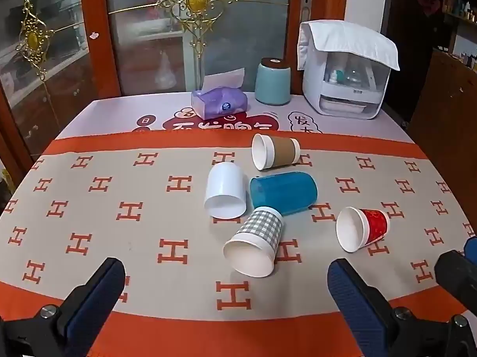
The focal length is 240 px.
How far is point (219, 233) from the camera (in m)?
0.379
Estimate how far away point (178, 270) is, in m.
0.333
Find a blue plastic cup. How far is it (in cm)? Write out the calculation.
Location: (284, 191)
Edges: (280, 173), (287, 215)
Apparent size = √((287 - 280)² + (215 - 173)²) = 43 px
True size ≈ 7.0 cm
Distance = focal length × true size / apparent size = 240 × 7.0 / 43 = 39.1 cm
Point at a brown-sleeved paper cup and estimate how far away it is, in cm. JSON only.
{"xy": [276, 151], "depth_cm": 44.6}
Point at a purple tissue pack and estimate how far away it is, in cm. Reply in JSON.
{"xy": [220, 102], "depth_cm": 61.1}
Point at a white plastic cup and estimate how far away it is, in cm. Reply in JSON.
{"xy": [225, 190], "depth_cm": 36.6}
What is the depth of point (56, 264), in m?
0.323
